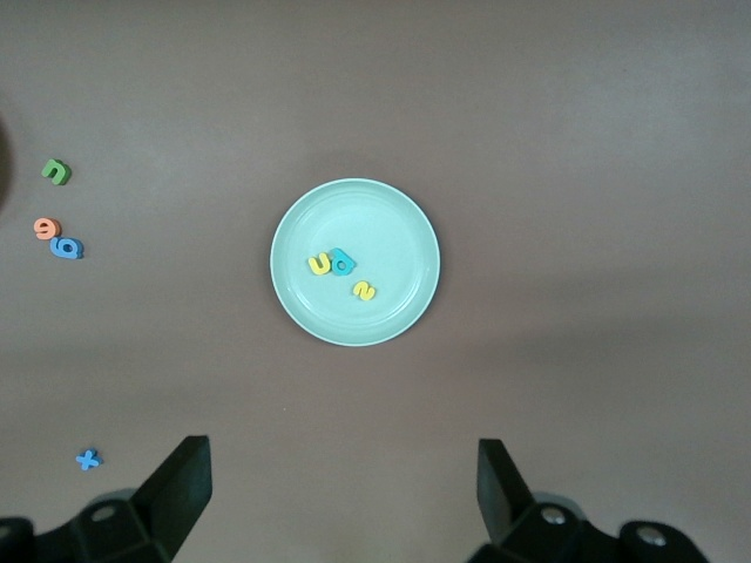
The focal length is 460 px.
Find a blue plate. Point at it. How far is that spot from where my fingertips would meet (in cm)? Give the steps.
Where the fingertips would meet: pixel (348, 448), depth ≈ 16.4 cm
Blue plate: pixel (364, 217), depth ≈ 54.0 cm
Forward = object depth - fingertip depth = 54.0 - 16.4 = 37.6 cm
Right of the fingertips ≈ -0.6 cm
Down from the fingertips ≈ -13.8 cm
Straight-line distance = √(forward² + right² + down²) = √(37.6² + (-0.6)² + (-13.8)²) = 40.1 cm
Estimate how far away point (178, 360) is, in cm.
58.1
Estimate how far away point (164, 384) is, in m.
0.587
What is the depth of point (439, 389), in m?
0.585
